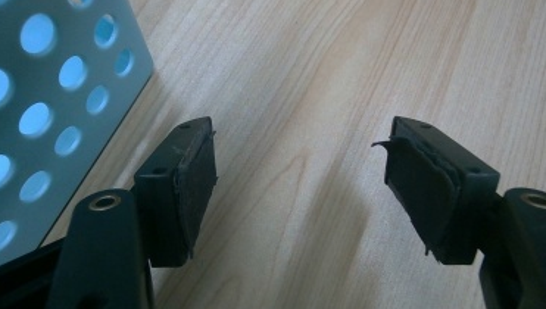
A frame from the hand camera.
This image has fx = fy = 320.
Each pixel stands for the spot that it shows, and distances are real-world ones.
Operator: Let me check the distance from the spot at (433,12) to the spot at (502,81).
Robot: 4.5 cm
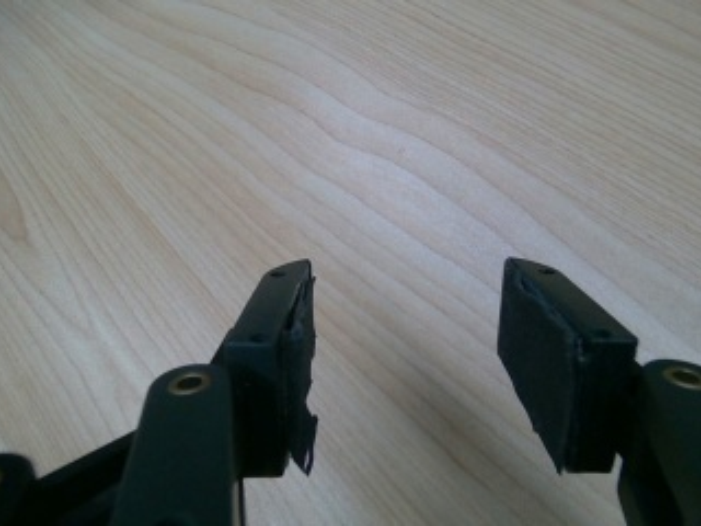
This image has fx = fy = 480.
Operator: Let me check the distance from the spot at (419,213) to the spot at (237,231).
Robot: 6.3 cm
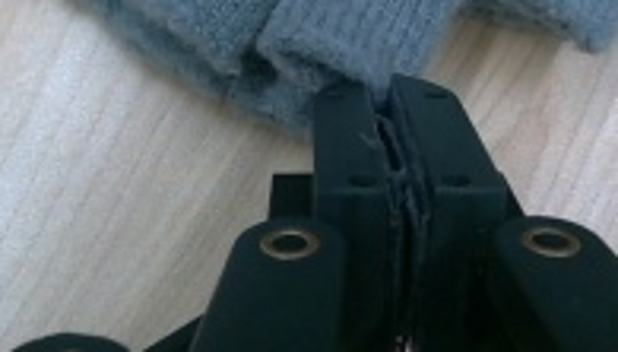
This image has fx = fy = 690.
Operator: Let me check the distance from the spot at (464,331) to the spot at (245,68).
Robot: 5.9 cm
